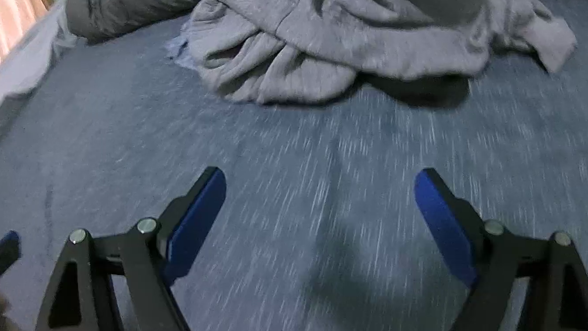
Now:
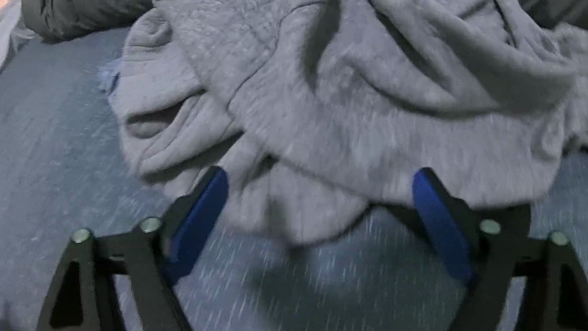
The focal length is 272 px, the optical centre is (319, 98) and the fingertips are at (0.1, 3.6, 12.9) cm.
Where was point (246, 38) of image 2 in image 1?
out of view
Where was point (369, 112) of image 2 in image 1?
[353, 28]
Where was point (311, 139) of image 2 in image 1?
[321, 38]
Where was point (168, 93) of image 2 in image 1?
[236, 36]
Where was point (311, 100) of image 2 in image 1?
[320, 22]
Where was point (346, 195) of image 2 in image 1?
[342, 67]
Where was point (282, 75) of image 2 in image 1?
[304, 12]
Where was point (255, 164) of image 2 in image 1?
[292, 59]
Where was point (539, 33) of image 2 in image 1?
out of view
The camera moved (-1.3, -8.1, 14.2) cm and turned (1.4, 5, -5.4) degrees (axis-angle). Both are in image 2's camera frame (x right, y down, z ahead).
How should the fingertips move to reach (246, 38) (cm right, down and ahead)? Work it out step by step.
In image 1: out of view, so can't triangulate
Depth by eye ~ 18.5 cm
Right of the camera ~ -5.2 cm
Down from the camera ~ -4.3 cm
From the fingertips = (right, down, depth) - fingertips = (-5.2, -4.3, 18.5) - (0.1, 3.6, 12.9) = (-5.3, -7.9, 5.6) cm
Between the fingers? no
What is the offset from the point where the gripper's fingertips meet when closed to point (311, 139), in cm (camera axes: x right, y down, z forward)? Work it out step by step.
In image 1: (321, 38)
Lens distortion: small
Without the rotation = (321, 38) rotated by (-1.4, -5, 5.4) degrees = (303, 44)
Disparity in y = 44 - 139 = -95 px
Pixels from centre = 44 - 98 = -54 px
Depth = (focal length * move down - pixels from centre * move ahead) / disparity = (272 * (-8.1) - (-54) * 14.2) / (-95) = (-2203.2 - (-766.8)) / (-95) = -1436.4 / (-95) = 15.1 cm
Right of the camera = (x - centre x) * depth / focal length = (311 - 319) * 15.1 / 272 = -0.4 cm
Down from the camera = (y - centre y) * depth / focal length = (139 - 98) * 15.1 / 272 = 2.3 cm
From the fingertips = (right, down, depth) - fingertips = (-0.4, 2.3, 15.1) - (0.1, 3.6, 12.9) = (-0.5, -1.3, 2.2) cm
Between the fingers? no
